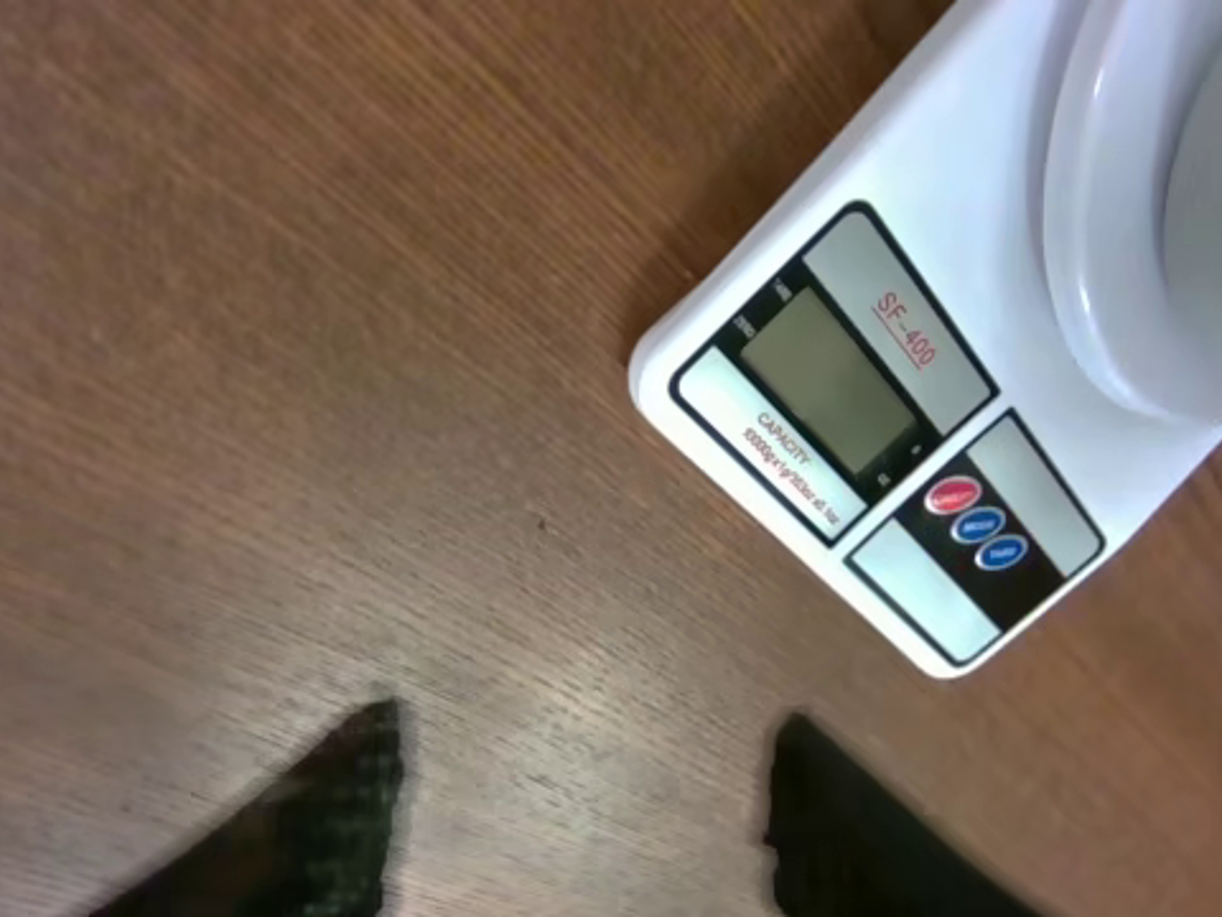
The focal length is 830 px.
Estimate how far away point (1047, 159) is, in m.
0.173
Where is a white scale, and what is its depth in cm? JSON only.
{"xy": [871, 365], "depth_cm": 18.7}
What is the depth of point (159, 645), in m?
0.174
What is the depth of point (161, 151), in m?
0.142
